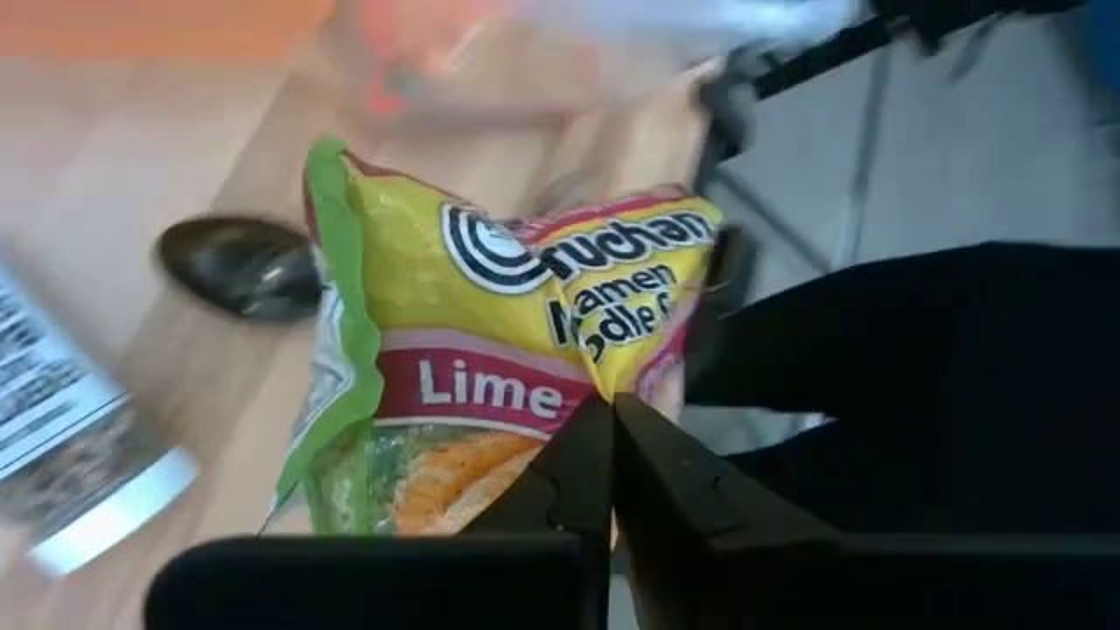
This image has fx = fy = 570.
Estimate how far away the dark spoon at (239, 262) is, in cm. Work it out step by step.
Real size ≈ 4.1 cm
Opposite edges: (226, 311), (253, 217)
Apparent size = sqrt((253 - 226)^2 + (311 - 217)^2) = 98 px
Depth = focal length * real size / apparent size = 570 * 4.1 / 98 = 23.8 cm
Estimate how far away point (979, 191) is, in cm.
267.4
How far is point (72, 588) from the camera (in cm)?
19.0
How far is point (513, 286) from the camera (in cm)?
10.6
